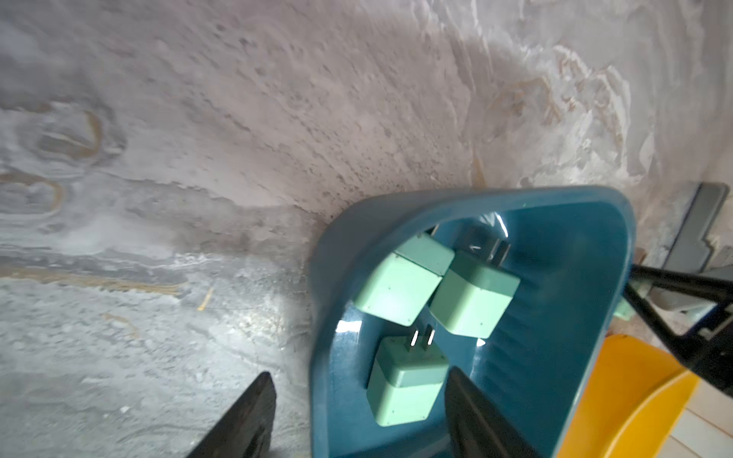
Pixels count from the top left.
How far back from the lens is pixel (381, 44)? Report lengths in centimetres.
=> ~11.6 centimetres
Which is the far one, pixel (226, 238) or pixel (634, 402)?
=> pixel (634, 402)
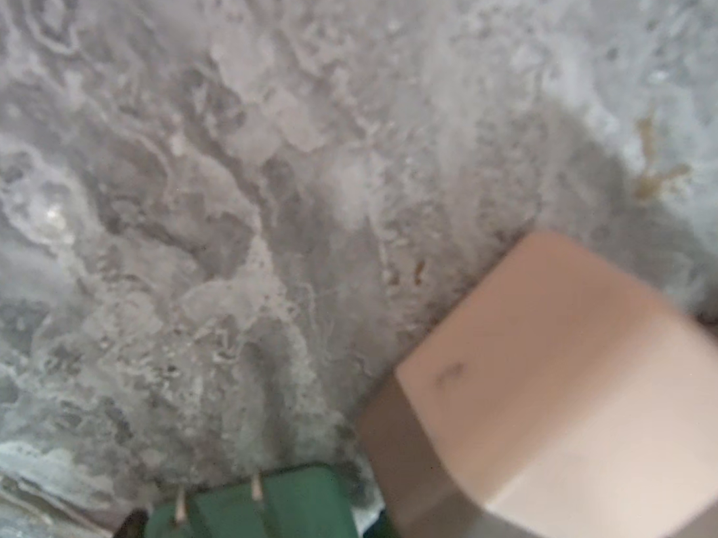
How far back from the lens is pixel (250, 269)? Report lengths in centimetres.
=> ~6.7 centimetres
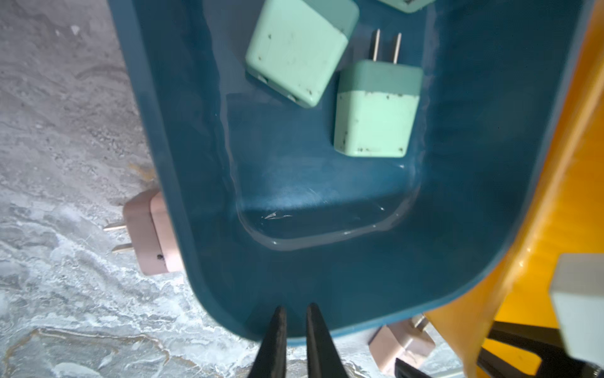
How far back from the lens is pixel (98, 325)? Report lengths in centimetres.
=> ~14.4 centimetres
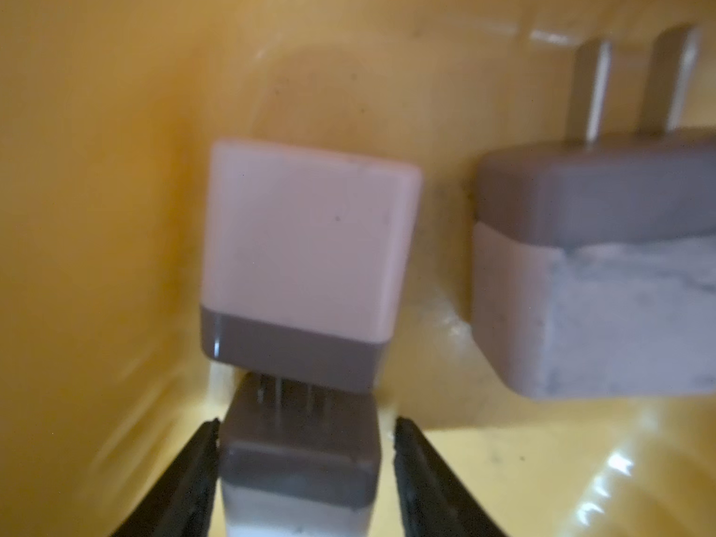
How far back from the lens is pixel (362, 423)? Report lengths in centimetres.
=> ~8.0 centimetres
